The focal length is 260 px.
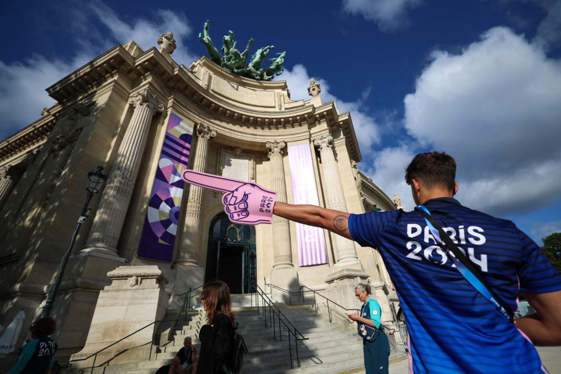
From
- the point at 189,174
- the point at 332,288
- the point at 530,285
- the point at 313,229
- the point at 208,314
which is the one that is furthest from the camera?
the point at 313,229

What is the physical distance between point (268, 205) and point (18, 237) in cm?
1405

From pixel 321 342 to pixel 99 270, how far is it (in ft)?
25.3

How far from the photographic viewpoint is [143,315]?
7.05m

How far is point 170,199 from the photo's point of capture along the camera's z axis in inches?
499

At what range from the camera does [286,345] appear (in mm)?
7164

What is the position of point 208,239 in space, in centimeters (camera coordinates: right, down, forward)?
(-417, 305, 1488)

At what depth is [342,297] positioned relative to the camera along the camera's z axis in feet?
35.1

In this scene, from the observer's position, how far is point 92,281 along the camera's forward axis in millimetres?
8312

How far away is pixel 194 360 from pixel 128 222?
830 cm

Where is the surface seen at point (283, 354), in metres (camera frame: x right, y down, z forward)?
(0.08, 4.34, 6.66)

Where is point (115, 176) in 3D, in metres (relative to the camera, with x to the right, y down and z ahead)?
(-7.09, -0.46, 11.05)

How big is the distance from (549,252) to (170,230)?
49998mm

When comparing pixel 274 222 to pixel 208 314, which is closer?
pixel 208 314

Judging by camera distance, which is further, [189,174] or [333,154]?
[333,154]

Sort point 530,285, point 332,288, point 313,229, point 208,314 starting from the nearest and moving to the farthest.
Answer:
point 530,285 < point 208,314 < point 332,288 < point 313,229

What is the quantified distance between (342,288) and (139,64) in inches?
597

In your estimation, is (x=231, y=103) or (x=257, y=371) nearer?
(x=257, y=371)

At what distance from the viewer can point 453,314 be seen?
3.44 feet

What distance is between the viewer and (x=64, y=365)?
700cm

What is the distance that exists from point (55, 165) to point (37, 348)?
39.1 ft

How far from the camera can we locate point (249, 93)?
818 inches

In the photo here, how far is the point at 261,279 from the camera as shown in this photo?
14.8 m
